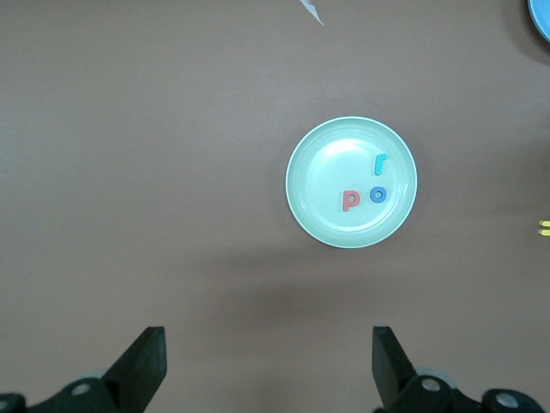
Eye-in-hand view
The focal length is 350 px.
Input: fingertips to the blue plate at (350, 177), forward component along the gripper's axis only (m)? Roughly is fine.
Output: 0.39 m
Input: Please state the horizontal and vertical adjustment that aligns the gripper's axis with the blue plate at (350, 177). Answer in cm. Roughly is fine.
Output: 10 cm right / 7 cm up
